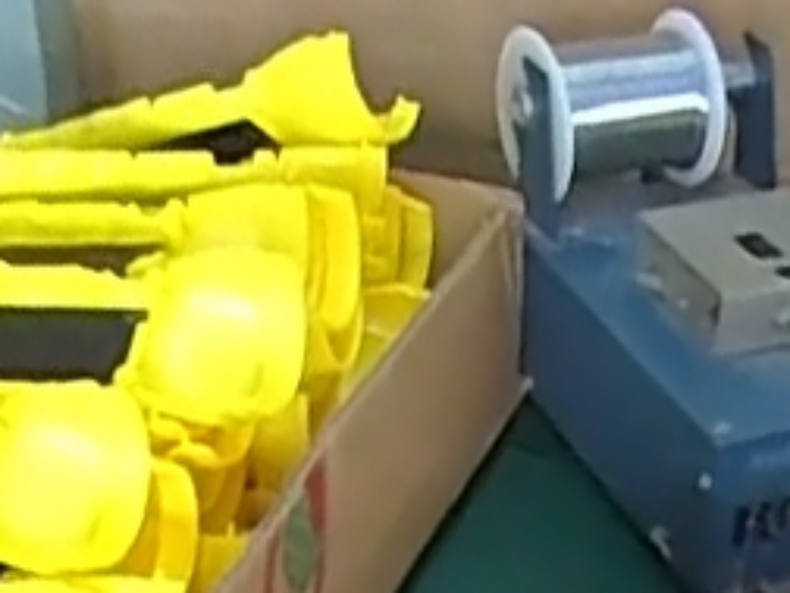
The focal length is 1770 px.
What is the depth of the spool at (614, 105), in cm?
67.6
